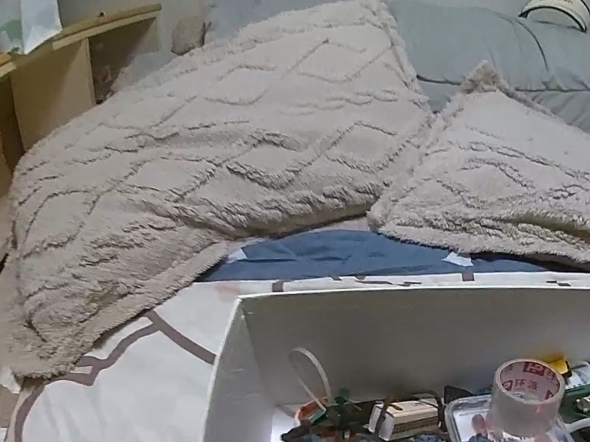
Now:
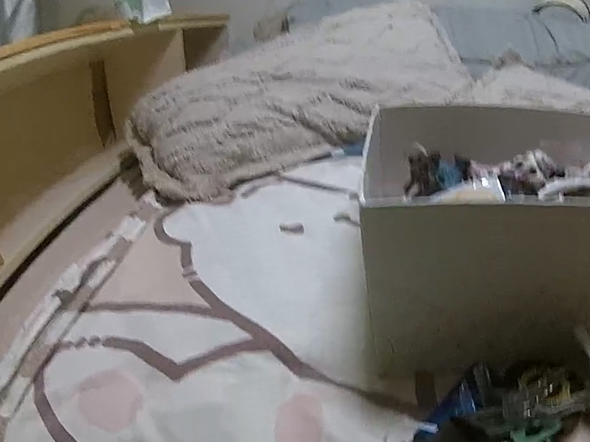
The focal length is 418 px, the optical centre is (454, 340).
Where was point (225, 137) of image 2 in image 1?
[82, 268]
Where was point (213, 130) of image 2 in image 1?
[67, 258]
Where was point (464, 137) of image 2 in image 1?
[379, 334]
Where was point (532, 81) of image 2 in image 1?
[508, 125]
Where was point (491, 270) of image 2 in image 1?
out of view
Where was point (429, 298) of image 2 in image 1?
out of view
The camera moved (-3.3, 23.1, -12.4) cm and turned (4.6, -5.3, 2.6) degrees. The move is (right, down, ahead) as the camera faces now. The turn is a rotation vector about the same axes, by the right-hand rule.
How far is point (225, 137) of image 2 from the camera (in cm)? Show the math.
Same point in image 1: (82, 268)
Lens distortion: too large to triangulate
Depth by eye ≈ 43.0 cm
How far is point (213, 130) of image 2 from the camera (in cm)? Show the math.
Same point in image 1: (67, 258)
Lens distortion: too large to triangulate
Depth by eye ≈ 42.4 cm
